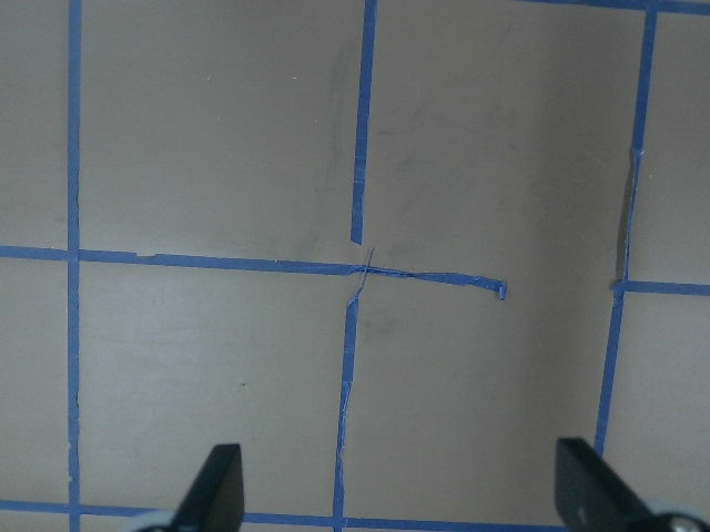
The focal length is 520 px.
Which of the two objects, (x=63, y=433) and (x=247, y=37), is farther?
(x=63, y=433)

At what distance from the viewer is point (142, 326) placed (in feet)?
1.489

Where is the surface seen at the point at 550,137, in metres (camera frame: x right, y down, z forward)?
(0.165, -0.111, 0.438)

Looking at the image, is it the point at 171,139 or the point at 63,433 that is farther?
the point at 63,433

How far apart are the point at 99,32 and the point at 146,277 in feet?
0.676

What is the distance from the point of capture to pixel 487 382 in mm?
465

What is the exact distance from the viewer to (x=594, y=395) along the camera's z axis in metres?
0.468

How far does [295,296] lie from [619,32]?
0.352 m

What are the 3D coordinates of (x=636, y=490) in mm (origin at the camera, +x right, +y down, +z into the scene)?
(263, 209, 481)

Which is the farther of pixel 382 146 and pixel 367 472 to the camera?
pixel 367 472

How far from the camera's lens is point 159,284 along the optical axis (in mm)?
449

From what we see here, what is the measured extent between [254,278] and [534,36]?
31.2 centimetres

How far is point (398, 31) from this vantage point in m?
0.425

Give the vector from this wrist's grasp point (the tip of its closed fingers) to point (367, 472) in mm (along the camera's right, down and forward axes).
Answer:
(-2, 131, 314)

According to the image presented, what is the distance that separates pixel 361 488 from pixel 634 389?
10.46 inches

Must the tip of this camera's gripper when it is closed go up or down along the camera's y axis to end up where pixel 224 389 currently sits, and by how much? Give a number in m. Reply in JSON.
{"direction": "down", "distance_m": 0.052}

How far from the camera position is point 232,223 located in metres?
0.443

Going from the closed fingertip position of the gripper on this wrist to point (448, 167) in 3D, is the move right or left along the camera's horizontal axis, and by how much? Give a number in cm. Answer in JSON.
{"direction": "right", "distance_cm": 6.7}

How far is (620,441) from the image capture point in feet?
1.557

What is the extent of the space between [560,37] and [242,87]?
0.268 meters

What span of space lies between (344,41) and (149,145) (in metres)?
0.185

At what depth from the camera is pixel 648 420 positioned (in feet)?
1.550

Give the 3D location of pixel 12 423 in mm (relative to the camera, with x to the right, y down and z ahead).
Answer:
(-311, 142, 464)

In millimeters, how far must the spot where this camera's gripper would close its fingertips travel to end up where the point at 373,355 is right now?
301

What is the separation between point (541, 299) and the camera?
17.95 inches
